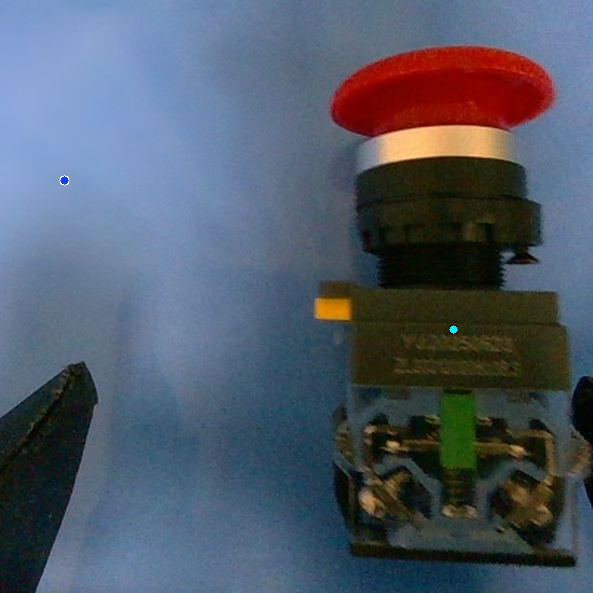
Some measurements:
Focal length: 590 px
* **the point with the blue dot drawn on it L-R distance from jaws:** left: 0.055 m
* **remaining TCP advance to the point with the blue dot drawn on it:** 0.046 m
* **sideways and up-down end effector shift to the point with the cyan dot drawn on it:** right: 0.019 m and up: 0.015 m
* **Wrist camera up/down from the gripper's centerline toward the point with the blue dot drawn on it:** up
